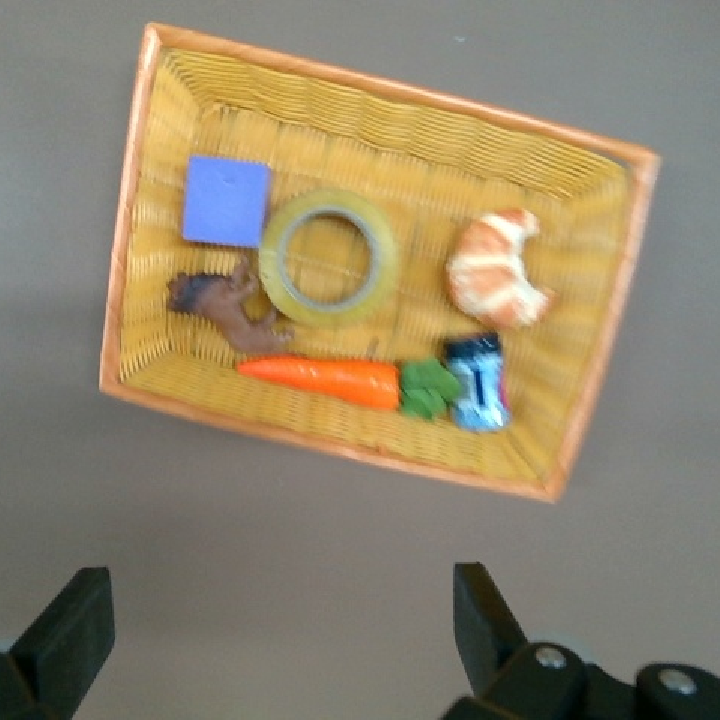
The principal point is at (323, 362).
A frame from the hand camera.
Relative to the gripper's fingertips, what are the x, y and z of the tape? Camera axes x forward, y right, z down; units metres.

[0.304, 0.010, -0.188]

